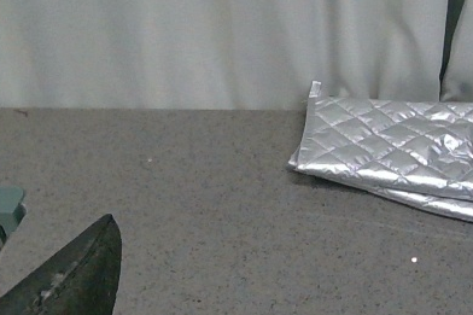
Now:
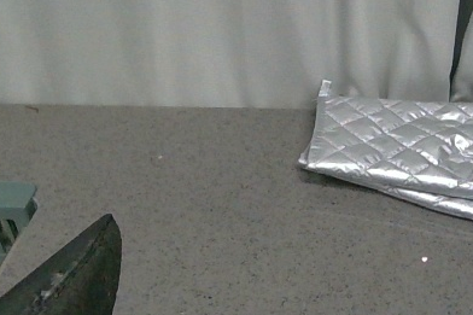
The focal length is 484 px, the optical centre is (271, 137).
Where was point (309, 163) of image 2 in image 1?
[299, 165]
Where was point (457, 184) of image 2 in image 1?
[447, 184]
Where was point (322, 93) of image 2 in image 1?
[312, 94]
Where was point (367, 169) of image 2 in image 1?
[357, 170]
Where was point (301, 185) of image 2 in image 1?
[291, 186]
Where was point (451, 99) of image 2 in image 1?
[441, 99]
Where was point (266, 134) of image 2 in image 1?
[256, 136]
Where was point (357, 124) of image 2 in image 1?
[347, 125]
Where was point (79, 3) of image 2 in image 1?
[67, 5]
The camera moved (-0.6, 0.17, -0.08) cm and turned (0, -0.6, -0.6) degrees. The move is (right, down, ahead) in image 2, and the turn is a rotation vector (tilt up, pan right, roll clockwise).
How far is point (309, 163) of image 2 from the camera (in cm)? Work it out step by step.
Same point in image 1: (299, 165)
Lens distortion: small
With the camera's turn undone = (299, 165) rotated by (0, 0.6, 0.6) degrees = (304, 165)
Shift in x = 304 - 309 = -5 px, too small to triangulate
Depth by eye: about 49.5 cm
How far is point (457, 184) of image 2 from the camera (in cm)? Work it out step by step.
Same point in image 1: (447, 184)
Lens distortion: small
With the camera's turn undone = (447, 184) rotated by (0, 0.6, 0.6) degrees = (452, 186)
Shift in x = 452 - 457 = -5 px, too small to triangulate
Depth by eye: about 47.1 cm
